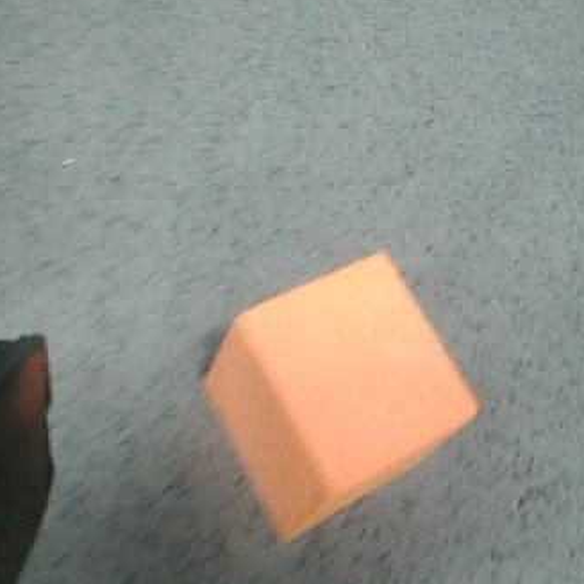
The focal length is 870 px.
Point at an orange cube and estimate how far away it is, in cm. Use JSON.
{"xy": [336, 388], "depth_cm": 26.6}
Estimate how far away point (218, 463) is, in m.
0.303
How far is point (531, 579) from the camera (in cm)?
31.3
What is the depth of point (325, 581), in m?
0.291
